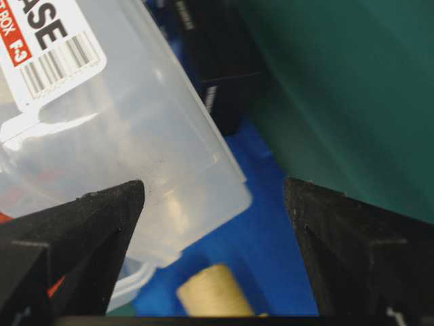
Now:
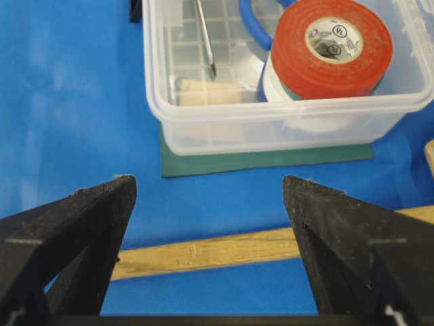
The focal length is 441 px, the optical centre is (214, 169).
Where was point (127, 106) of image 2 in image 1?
out of view
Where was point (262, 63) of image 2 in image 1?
hidden
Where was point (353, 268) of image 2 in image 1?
on the gripper
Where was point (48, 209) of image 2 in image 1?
on the gripper
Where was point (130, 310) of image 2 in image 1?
out of view
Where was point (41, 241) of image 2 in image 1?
on the gripper
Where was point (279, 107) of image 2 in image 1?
out of view
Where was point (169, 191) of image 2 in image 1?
out of view
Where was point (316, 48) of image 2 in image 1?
hidden
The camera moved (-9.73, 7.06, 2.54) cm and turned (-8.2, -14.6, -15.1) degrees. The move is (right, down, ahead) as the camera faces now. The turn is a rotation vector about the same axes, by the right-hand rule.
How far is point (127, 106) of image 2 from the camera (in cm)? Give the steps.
Same point in image 1: out of view, so can't triangulate
Estimated depth ≈ 34.7 cm
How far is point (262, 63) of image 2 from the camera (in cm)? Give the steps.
Same point in image 1: hidden, so can't triangulate
Estimated depth ≈ 36.8 cm
